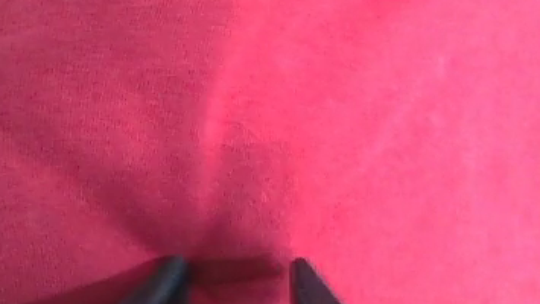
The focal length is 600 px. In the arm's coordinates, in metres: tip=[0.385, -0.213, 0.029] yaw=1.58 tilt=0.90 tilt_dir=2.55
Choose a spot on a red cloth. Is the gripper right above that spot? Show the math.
Red cloth: pixel (75, 53)
Spot straight below the gripper: (220, 256)
Error right in the image: about -0.036 m
Error up in the image: about 0.051 m
Image right, in the arm's axes = (cos(yaw), sin(yaw)) = (cos(1.58), sin(1.58)) = (-0.009, 1.000)
Image up, in the arm's axes = (-sin(yaw), cos(yaw)) = (-1.000, -0.009)
Move = error right * image right + error up * image up = -0.036 * (-0.009, 1.000) + 0.051 * (-1.000, -0.009) = (-0.051, -0.036) m
Goal = tip + move = (0.385, -0.213) + (-0.051, -0.036) = (0.334, -0.249) m
Distance to move = sqrt((-0.051)^2 + (-0.036)^2) = 0.062 m
Lined up (within 0.02 m)? 0.062 >= 0.02, so no
